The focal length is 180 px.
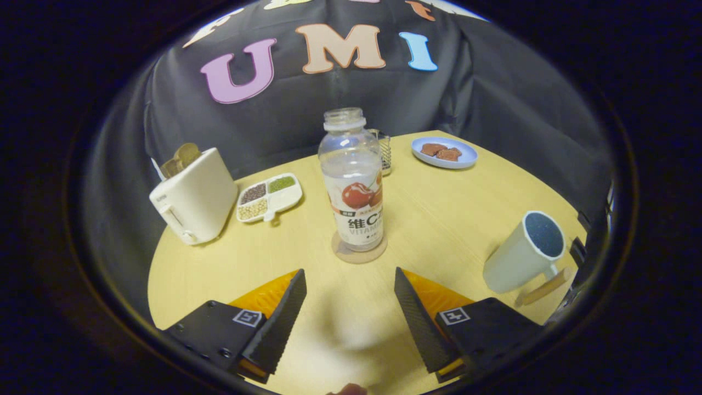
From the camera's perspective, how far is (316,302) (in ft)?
0.598

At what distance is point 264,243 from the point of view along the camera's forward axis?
27.5 centimetres

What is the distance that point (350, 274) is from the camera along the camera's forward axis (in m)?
0.215

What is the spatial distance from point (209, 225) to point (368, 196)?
0.991 ft

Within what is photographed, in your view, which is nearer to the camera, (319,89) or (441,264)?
(441,264)

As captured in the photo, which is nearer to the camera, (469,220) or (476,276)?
(476,276)

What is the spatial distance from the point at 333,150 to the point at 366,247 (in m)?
0.153

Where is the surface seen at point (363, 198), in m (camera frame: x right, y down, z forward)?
(0.008, -0.007, 0.174)

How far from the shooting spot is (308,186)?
401mm

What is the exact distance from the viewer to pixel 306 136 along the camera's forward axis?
0.620 metres

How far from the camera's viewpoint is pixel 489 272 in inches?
6.63

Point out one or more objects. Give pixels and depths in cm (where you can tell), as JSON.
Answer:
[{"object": "pale wooden worktop", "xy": [439, 219], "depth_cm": 27.8}, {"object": "pale cup", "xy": [524, 253]}, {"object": "round coaster", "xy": [359, 251], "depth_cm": 24.2}, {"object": "cream toaster", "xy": [194, 197]}, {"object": "blue plate", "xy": [445, 152], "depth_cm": 45.0}, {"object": "glass vessel", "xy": [385, 151]}]

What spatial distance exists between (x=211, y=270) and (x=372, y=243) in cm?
28.7

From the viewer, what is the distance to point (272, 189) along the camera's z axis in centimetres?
37.8

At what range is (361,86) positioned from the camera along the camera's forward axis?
546mm

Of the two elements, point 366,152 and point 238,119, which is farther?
point 238,119

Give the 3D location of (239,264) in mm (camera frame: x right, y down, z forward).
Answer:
(-192, 113, 237)

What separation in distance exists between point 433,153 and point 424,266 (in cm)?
37.8
